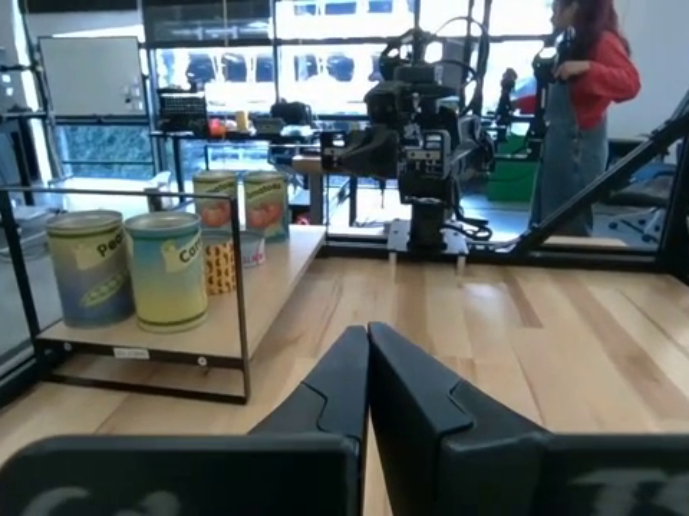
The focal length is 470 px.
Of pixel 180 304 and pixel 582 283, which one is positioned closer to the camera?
pixel 180 304

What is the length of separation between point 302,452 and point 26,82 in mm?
4988

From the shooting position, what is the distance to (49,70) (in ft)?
13.222

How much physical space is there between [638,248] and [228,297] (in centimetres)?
67.4

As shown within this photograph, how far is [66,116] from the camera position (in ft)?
13.634

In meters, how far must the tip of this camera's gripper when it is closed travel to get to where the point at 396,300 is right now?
0.511

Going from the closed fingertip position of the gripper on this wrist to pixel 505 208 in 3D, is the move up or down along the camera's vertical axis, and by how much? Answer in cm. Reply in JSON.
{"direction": "up", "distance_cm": 41.4}

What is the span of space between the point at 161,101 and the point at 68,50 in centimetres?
98.7

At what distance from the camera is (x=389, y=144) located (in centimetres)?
57.5

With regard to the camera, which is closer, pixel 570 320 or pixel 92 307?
pixel 92 307

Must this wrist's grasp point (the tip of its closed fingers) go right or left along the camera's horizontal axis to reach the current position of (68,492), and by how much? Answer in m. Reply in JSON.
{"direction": "left", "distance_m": 0.027}

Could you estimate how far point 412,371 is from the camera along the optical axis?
0.261 ft

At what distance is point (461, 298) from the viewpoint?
0.626 meters

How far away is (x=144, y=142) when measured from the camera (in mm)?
4164

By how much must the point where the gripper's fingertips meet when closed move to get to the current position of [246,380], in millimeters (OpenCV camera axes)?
(-88, 84, 278)

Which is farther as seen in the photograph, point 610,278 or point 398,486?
point 610,278

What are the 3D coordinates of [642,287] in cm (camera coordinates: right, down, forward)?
(42.0, 4.2, 67.4)

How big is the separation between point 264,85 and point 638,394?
3948 millimetres

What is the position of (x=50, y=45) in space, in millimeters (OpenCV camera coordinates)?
(-2606, -1891, 3978)

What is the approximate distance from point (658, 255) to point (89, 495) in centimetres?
85.5

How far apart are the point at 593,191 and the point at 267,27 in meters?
3.711

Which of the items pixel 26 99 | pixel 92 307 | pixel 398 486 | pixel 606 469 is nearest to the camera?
pixel 606 469

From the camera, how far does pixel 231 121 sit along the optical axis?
12.868 feet

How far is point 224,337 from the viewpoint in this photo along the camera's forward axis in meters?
0.413

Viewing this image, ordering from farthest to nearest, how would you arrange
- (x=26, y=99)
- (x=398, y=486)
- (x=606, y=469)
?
1. (x=26, y=99)
2. (x=398, y=486)
3. (x=606, y=469)

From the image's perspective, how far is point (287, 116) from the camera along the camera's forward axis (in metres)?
3.824

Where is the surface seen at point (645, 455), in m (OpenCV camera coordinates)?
(0.023, 0.015, 0.036)
